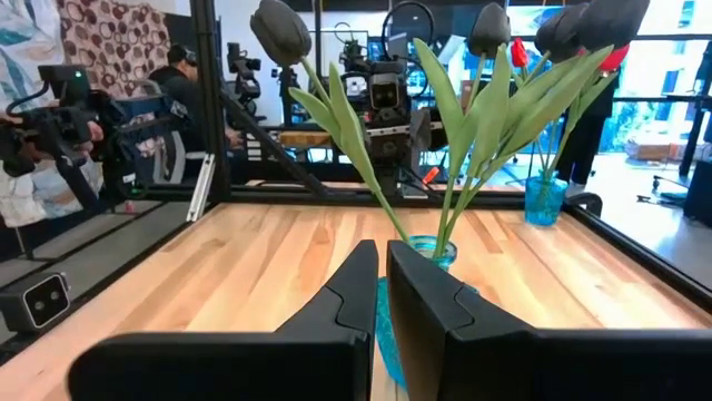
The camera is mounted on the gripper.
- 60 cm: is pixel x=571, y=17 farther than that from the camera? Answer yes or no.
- No.
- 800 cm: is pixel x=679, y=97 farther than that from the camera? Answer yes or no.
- No.
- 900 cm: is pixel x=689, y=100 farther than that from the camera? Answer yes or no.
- No.
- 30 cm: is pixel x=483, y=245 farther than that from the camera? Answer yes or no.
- Yes.
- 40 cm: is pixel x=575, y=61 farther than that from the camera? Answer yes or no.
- No.
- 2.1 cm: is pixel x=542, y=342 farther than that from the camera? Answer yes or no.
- Yes.
